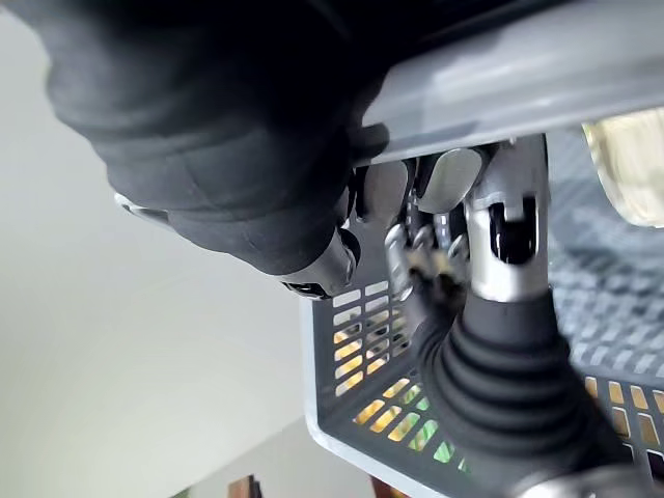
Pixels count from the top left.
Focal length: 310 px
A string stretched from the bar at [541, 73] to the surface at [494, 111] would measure 0.4 in.
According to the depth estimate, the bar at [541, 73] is 2.3 in from the camera.
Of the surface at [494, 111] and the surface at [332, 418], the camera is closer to the surface at [494, 111].
